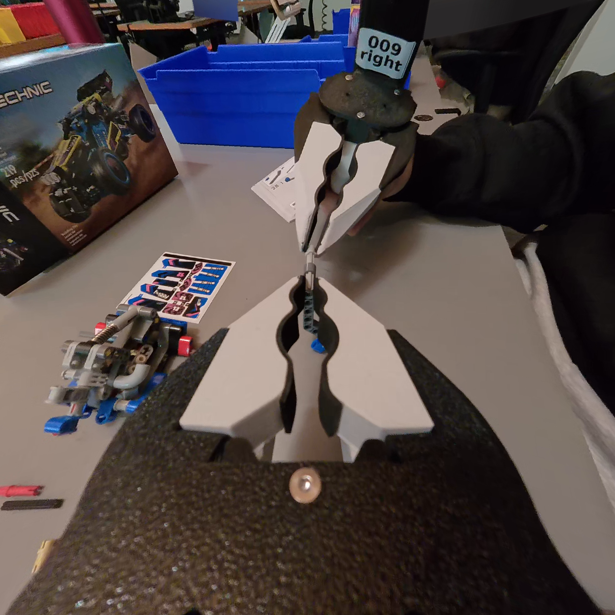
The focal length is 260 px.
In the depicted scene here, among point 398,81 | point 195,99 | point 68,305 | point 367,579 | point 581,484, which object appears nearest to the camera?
point 367,579

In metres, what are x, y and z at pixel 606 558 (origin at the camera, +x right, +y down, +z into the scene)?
(0.143, 0.120, 0.123)

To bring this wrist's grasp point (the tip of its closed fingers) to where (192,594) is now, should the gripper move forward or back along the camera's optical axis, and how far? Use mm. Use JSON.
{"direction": "back", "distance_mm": 115}

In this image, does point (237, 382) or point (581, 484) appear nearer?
point (237, 382)

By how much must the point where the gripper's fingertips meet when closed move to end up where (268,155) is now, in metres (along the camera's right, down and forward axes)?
(-0.065, -0.236, 0.273)

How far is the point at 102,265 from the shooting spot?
0.275 meters

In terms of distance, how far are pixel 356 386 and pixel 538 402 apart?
0.171 metres

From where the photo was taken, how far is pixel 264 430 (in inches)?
2.70

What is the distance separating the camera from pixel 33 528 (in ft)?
0.464

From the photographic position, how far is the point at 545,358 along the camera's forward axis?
0.614 ft

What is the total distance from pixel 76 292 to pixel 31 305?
38 millimetres

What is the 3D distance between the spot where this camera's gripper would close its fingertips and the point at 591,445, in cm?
26.0

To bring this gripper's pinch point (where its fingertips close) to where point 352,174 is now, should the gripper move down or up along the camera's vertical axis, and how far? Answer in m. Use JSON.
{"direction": "up", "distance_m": 0.085}

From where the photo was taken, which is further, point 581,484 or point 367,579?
point 581,484

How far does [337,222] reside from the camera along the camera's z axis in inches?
6.64

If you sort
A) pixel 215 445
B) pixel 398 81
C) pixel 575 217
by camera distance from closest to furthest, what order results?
pixel 215 445 < pixel 398 81 < pixel 575 217

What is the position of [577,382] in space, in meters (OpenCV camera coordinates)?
(0.224, 0.063, 0.214)

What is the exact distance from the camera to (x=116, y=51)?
0.277m

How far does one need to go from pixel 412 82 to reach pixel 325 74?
307mm

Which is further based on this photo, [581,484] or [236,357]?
[581,484]

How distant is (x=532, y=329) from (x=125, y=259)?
1.268ft

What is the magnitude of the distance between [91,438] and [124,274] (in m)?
0.161

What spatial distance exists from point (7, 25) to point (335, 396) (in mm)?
2199

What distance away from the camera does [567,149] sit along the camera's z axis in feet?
0.870

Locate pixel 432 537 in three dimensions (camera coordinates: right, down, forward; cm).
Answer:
(2.1, 3.9, 4.3)

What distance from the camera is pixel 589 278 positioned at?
0.761ft

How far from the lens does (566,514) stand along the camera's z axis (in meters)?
0.134
